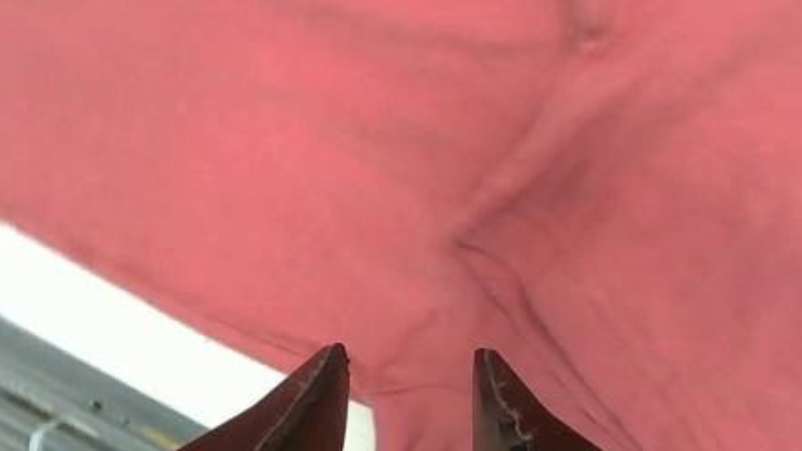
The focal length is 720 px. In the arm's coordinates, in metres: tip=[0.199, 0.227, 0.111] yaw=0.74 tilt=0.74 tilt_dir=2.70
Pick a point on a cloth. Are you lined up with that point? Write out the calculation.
Cloth: pixel (647, 116)
Where the gripper would land if it went straight down: (513, 281)
Error right in the picture: about 0.039 m
Error up in the picture: about 0.053 m
Picture right, in the arm's axes = (cos(yaw), sin(yaw)) = (cos(0.74), sin(0.74)) = (0.738, 0.674)
Picture up, in the arm's axes = (-sin(yaw), cos(yaw)) = (-0.674, 0.738)
Move = error right * picture right + error up * picture up = 0.039 * (0.738, 0.674) + 0.053 * (-0.674, 0.738) = (-0.007, 0.065) m
Target = tip + move = (0.199, 0.227) + (-0.007, 0.065) = (0.192, 0.292) m
Length of the move = sqrt((-0.007)^2 + 0.065^2) = 0.065 m
Lined up (within 0.02 m)? 0.065 >= 0.02, so no
